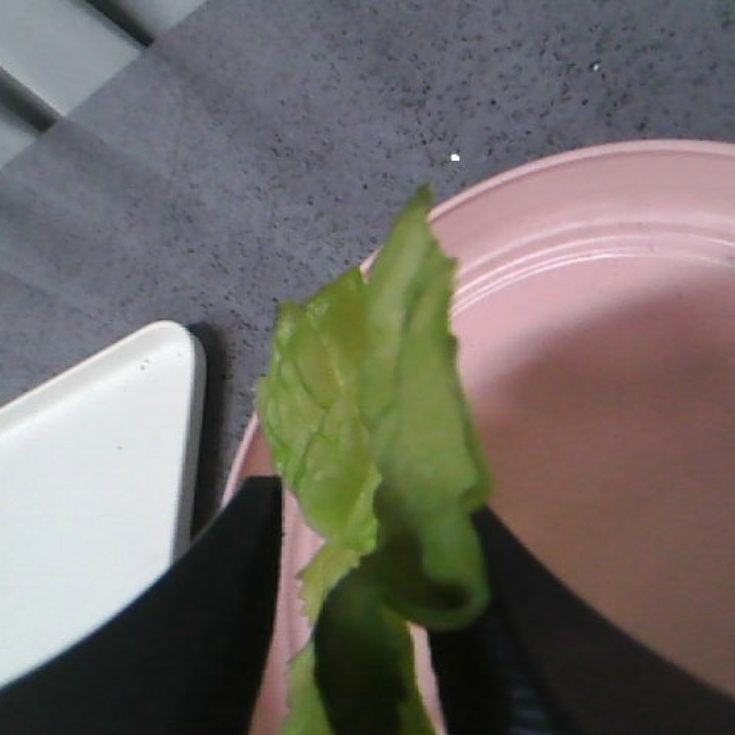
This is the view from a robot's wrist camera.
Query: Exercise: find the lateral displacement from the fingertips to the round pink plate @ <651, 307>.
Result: Best guess: 7.5 cm right.
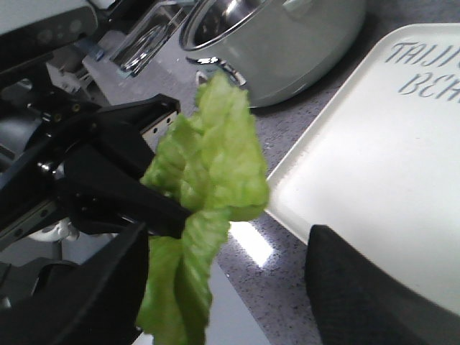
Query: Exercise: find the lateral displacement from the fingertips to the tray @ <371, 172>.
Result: Best guess: 13.4 cm right.
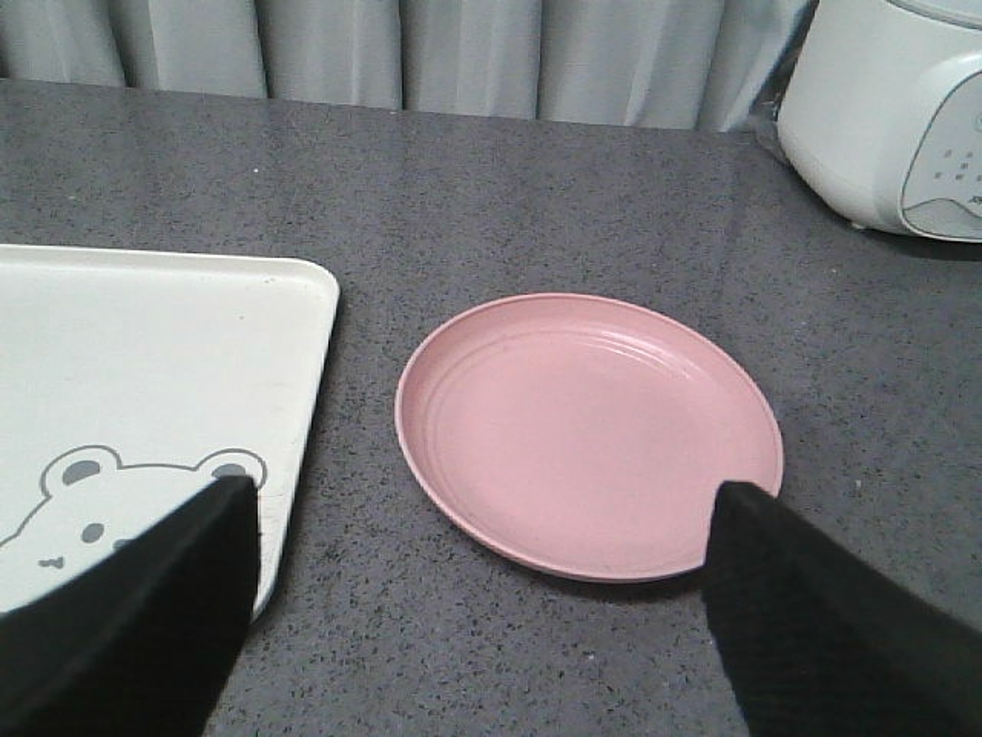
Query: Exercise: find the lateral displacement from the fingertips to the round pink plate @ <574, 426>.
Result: Best guess: 5.0 cm right.
